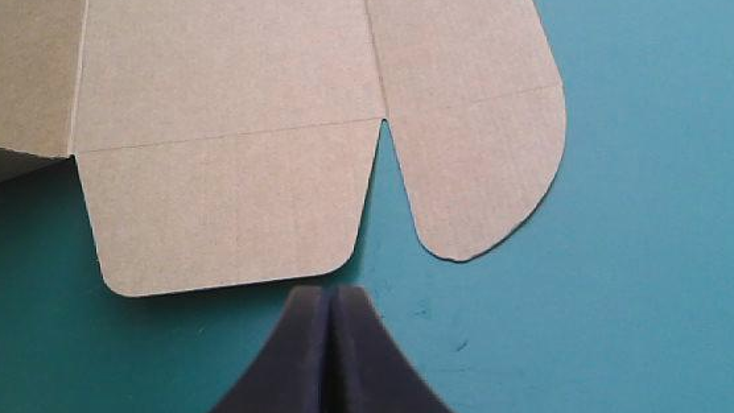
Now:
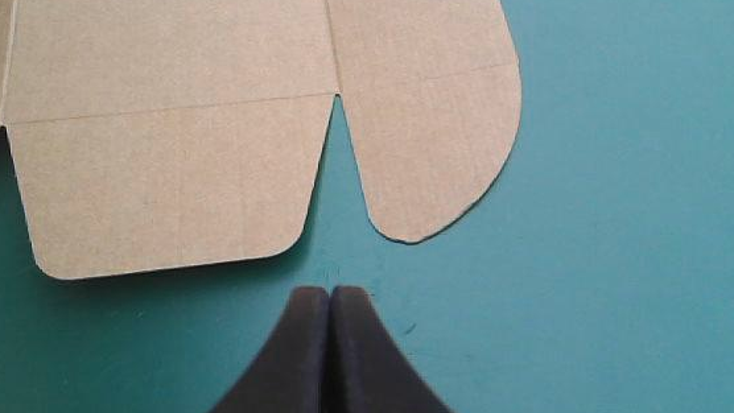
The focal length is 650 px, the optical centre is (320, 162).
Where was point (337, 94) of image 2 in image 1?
[384, 118]
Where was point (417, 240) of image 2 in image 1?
[466, 259]
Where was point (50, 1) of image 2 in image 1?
[114, 39]
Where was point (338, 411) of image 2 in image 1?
on the gripper
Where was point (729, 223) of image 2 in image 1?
out of view
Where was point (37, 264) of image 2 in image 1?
[105, 282]
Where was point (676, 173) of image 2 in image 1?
[726, 190]
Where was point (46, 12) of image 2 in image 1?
[111, 49]
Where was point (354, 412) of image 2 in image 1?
on the gripper
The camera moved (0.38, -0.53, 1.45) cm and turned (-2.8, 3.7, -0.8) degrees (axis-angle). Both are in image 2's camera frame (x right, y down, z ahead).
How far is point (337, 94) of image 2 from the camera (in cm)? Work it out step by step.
Same point in image 1: (384, 118)
Lens distortion: small
With the camera's turn undone = (384, 118) rotated by (2.8, -3.7, 0.8) degrees = (343, 87)
Disparity in y = 87 - 94 = -7 px, too small to triangulate
Depth by eye ≈ 36.6 cm
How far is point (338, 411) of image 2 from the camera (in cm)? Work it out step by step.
Same point in image 1: it moves with the camera, so can't triangulate
Depth by eye ≈ 9.5 cm
